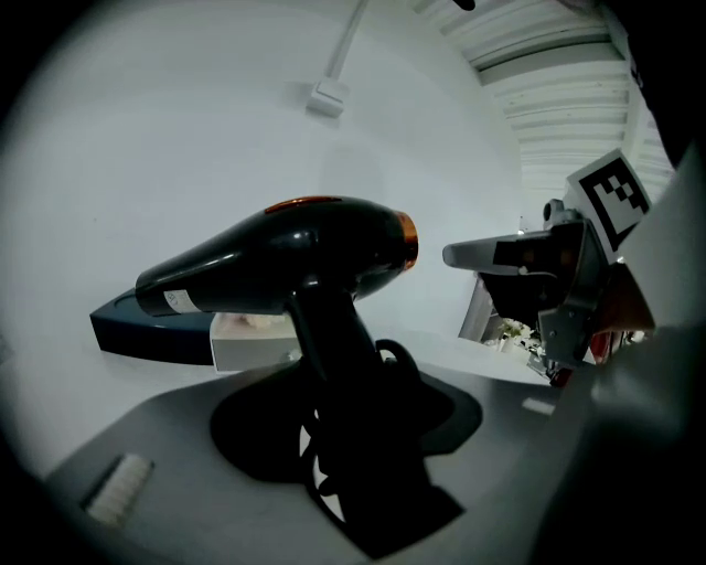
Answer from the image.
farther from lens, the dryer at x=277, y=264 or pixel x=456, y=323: Pixel x=456, y=323.
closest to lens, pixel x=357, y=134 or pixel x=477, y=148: Pixel x=357, y=134.
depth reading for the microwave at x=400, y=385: Not visible.
